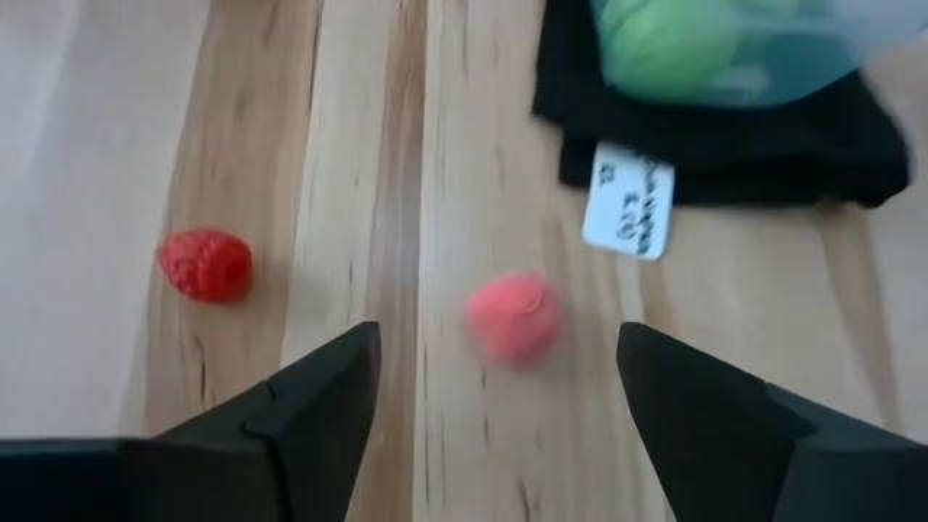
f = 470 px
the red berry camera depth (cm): 13.9
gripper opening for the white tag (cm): 3.6
